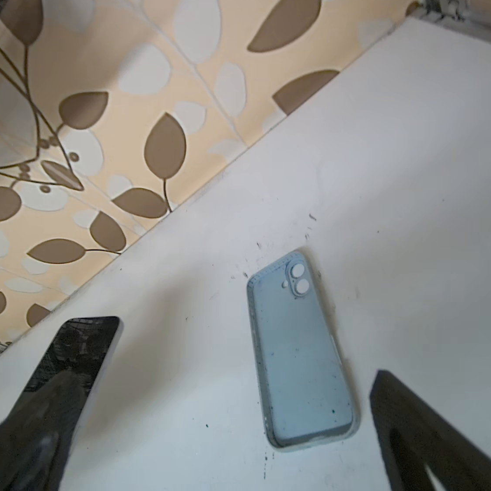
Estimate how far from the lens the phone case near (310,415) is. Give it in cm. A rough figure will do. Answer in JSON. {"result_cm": 22}
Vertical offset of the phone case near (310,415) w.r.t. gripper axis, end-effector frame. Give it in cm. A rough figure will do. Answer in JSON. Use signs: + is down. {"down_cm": 14}
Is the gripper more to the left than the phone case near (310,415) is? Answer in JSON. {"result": true}
